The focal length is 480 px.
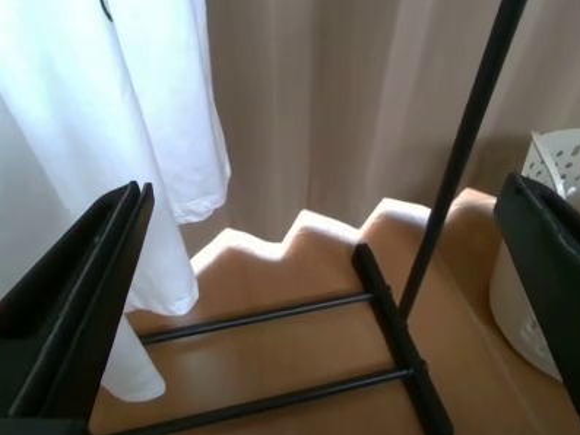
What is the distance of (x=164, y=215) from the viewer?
461 mm

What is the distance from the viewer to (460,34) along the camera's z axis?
806 mm

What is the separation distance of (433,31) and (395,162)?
306 mm

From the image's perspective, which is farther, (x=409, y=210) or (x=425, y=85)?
(x=409, y=210)

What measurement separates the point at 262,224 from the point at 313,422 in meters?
0.39

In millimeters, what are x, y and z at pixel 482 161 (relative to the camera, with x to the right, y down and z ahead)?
(437, -127, 1077)

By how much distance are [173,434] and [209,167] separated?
458mm

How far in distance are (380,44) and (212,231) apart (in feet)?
1.64

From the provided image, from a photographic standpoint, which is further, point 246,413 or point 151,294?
point 246,413

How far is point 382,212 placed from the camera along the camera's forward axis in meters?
1.15

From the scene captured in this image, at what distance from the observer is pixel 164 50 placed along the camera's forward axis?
0.48 metres

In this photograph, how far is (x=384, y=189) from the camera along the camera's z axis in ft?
3.58

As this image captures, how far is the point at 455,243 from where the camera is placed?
110.1 cm

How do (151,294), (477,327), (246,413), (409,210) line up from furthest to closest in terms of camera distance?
(409,210) → (477,327) → (246,413) → (151,294)

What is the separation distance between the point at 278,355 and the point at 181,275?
0.43 m

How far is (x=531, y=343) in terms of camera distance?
33.15 inches

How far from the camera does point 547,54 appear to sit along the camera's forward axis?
877 mm

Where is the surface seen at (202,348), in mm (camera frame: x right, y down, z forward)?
(-161, 243, 891)

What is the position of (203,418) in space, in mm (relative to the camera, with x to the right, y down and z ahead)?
(-141, 333, 792)

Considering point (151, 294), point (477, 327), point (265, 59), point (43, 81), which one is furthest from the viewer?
point (477, 327)

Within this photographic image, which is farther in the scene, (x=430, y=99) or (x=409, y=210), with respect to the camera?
(x=409, y=210)

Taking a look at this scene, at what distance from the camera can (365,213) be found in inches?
41.39

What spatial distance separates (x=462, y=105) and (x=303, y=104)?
32.2 cm
